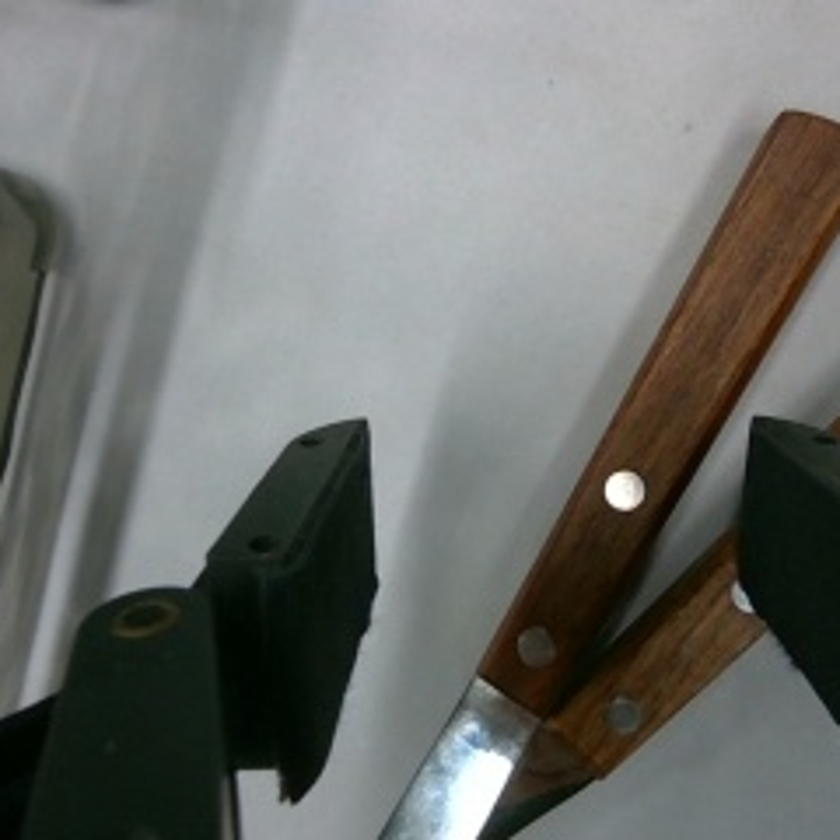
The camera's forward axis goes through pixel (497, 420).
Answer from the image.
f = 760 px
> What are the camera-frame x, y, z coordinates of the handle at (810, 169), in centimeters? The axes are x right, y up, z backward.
(4.5, 3.6, -10.8)
